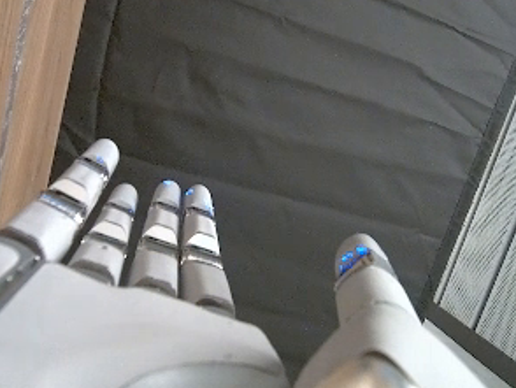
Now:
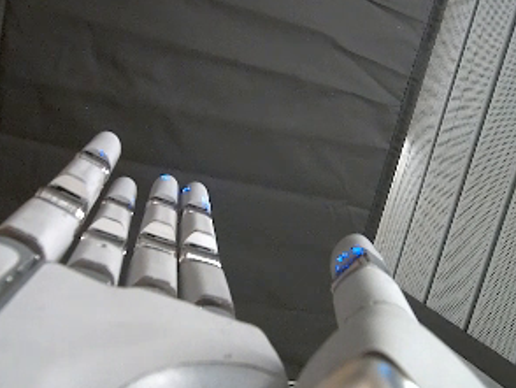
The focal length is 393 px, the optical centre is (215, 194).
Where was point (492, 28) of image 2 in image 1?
out of view
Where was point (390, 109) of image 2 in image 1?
[471, 141]
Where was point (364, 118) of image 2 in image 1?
[444, 148]
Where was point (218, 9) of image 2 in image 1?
[309, 37]
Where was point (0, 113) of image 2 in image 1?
[99, 128]
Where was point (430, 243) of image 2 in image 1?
[483, 268]
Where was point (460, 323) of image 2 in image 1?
[513, 354]
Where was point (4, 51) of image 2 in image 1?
[107, 71]
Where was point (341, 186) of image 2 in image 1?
[415, 215]
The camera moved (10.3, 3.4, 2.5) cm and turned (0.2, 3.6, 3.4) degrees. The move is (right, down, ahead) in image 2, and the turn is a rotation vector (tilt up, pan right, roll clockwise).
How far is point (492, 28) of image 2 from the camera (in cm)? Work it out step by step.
Match in image 1: out of view, so can't triangulate
Depth by eye ≈ 150.2 cm
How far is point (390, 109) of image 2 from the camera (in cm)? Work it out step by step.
Match in image 1: (471, 141)
Lens distortion: small, but non-square pixels can throw off triangulation
Depth by eye ≈ 79.4 cm
